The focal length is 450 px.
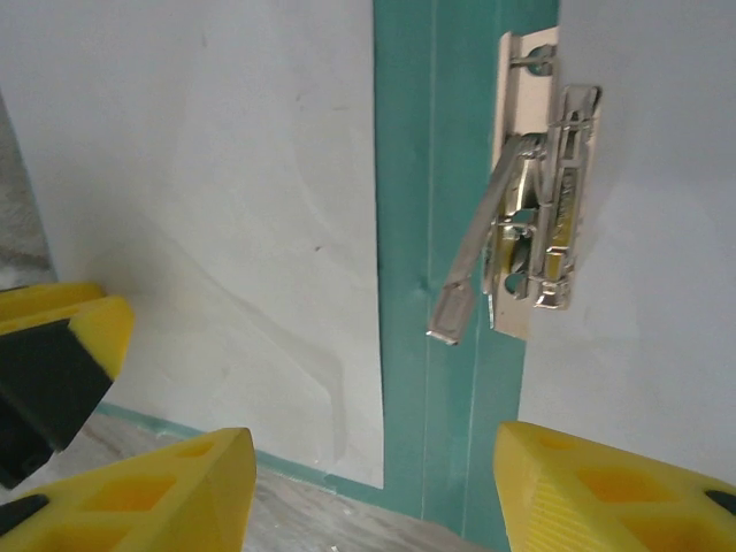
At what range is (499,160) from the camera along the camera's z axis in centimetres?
14.2

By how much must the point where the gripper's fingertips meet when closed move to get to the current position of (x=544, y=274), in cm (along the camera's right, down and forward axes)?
(5.8, -3.6, 5.8)

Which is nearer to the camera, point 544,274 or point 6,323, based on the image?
point 544,274

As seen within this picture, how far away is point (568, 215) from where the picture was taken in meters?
0.14

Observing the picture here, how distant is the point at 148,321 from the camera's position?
247mm

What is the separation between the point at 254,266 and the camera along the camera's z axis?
0.20 meters

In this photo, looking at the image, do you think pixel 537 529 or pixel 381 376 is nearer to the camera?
pixel 537 529

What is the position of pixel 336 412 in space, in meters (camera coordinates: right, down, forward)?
(-0.016, 0.064, 0.213)

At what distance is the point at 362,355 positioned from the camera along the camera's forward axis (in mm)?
196

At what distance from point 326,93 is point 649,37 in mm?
102

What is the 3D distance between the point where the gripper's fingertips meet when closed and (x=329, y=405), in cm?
12.4

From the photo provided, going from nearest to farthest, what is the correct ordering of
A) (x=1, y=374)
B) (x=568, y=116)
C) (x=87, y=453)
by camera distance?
(x=568, y=116)
(x=1, y=374)
(x=87, y=453)

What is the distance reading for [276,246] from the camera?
0.640 ft

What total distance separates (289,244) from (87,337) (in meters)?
0.10

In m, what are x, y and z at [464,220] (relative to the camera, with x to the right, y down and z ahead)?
(0.033, -0.020, 0.159)

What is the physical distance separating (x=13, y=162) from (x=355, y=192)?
21.3 cm

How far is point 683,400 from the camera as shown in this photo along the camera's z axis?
14.9 centimetres

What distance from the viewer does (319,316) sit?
0.20m

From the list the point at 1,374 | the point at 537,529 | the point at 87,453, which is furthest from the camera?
the point at 87,453

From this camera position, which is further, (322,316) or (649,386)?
(322,316)

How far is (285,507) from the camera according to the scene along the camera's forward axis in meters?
0.25

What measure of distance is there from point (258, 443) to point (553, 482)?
0.21m

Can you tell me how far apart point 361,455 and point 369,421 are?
22mm

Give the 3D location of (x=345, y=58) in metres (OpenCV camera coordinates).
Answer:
(-0.008, -0.077, 0.157)

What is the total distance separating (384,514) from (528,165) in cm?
18.0

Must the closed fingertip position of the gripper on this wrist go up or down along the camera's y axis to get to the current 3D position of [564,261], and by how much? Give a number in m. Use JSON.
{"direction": "up", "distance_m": 0.040}

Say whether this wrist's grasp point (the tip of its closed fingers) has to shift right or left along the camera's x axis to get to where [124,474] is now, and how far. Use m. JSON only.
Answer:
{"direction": "left", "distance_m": 0.040}
